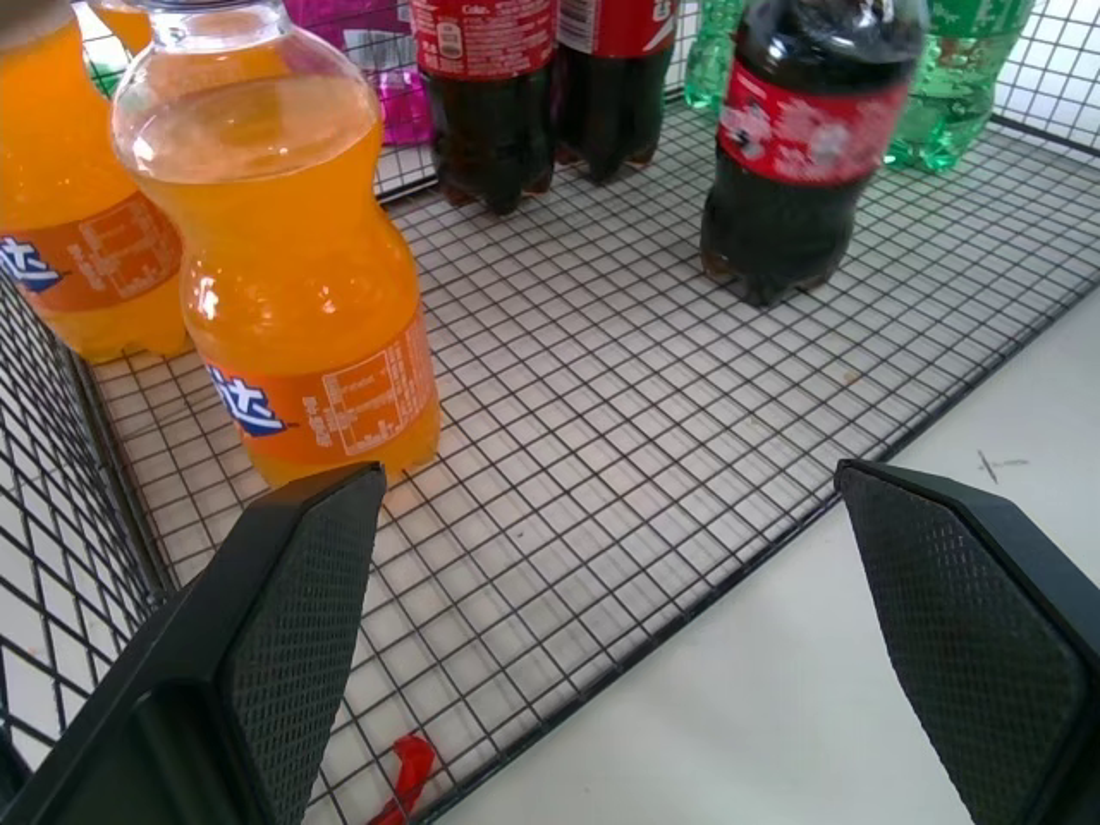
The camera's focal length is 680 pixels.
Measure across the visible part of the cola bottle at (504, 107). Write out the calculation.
True span ≈ 5.4 cm
Edge pixels: (430, 107), (550, 107)
Span in the image = 550 - 430 = 120 px
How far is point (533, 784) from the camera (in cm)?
17.0
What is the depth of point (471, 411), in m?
0.254
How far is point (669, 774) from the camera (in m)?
0.171
